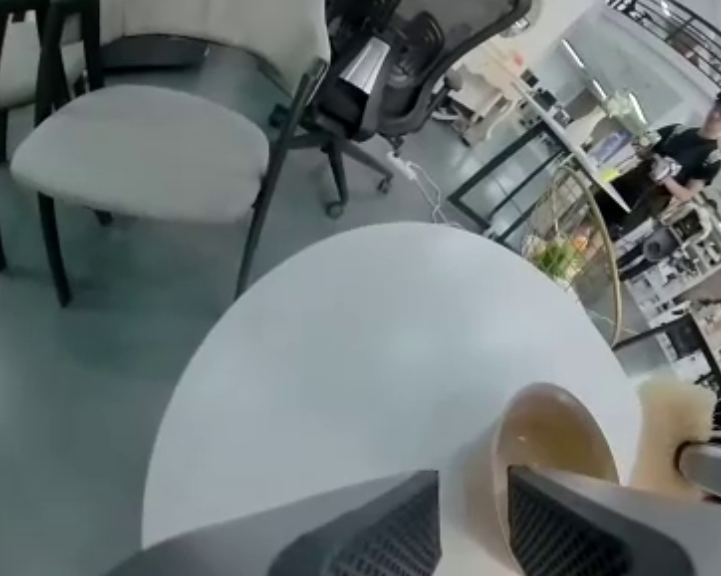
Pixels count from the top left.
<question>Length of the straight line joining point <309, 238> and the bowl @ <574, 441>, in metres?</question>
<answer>~1.085 metres</answer>
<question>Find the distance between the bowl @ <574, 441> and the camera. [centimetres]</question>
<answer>Somewhere near 13.3 centimetres.</answer>
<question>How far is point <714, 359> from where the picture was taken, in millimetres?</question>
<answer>About 823 millimetres.</answer>
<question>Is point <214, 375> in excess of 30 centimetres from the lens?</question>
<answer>nope</answer>
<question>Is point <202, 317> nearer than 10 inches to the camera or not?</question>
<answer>nope</answer>
